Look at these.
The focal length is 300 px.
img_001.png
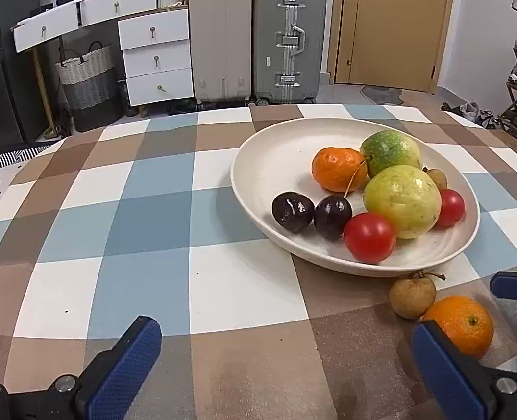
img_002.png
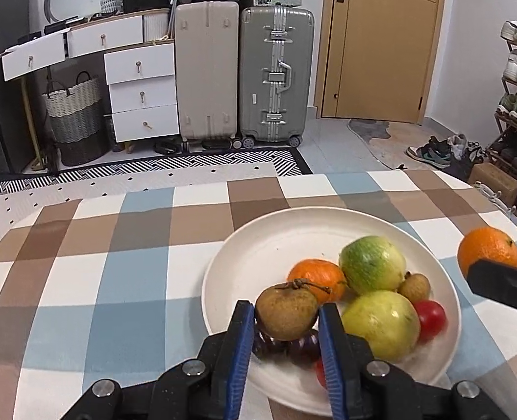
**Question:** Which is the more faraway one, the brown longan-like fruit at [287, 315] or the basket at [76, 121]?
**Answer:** basket

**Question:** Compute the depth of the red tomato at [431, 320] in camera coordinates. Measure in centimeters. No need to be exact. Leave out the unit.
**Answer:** 22

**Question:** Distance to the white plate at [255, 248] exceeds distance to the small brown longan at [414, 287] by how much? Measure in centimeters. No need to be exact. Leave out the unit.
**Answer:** 7

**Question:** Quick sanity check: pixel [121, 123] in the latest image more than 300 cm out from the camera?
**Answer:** no

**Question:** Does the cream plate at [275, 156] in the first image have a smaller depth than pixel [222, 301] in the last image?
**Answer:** no

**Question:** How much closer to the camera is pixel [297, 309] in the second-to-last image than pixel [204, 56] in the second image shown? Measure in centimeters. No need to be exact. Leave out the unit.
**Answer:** 127

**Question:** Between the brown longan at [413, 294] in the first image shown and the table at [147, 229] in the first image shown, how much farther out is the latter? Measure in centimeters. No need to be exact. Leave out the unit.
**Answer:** 9

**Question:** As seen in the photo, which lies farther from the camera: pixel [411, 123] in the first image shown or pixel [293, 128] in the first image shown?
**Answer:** pixel [411, 123] in the first image shown

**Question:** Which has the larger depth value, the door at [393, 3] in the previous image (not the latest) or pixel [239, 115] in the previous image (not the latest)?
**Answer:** door at [393, 3] in the previous image (not the latest)

